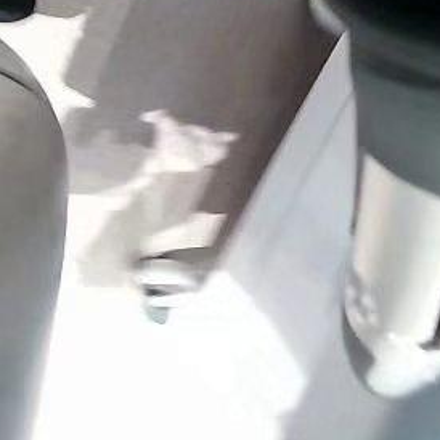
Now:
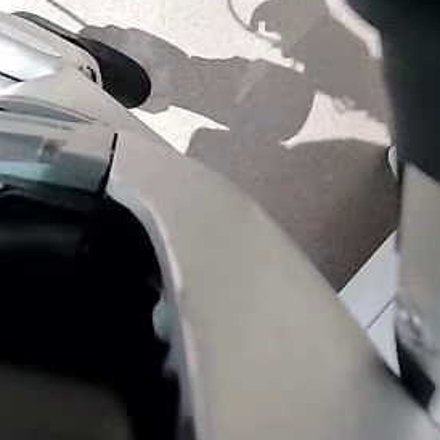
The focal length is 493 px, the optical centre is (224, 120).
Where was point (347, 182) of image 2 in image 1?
[268, 34]
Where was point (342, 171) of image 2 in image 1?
[261, 24]
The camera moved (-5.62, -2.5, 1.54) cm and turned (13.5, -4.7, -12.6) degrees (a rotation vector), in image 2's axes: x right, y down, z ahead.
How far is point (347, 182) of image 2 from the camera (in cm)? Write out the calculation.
In image 1: (268, 34)
Lens distortion: small
Without the rotation = (268, 34) rotated by (-13.5, 4.7, 12.6) degrees = (313, 166)
Disparity in x = 313 − 347 = -34 px
Pixels from centre = 313 − 224 = 89 px
Depth = (focal length × move right − pixels from centre × move ahead) ÷ disparity = (493 × (-5.62) − 89 × 1.54) ÷ (-34) = (-2770.66 − 137.06) ÷ (-34) = -2907.72 ÷ (-34) = 85.5 cm
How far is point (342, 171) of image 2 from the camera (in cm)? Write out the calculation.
In image 1: (261, 24)
Lens distortion: small
Without the rotation = (261, 24) rotated by (-13.5, 4.7, 12.6) degrees = (308, 155)
Disparity in x = 308 − 342 = -34 px
Pixels from centre = 308 − 224 = 84 px
Depth = (focal length × move right − pixels from centre × move ahead) ÷ disparity = (493 × (-5.62) − 84 × 1.54) ÷ (-34) = (-2770.66 − 129.36) ÷ (-34) = -2900.02 ÷ (-34) = 85.3 cm
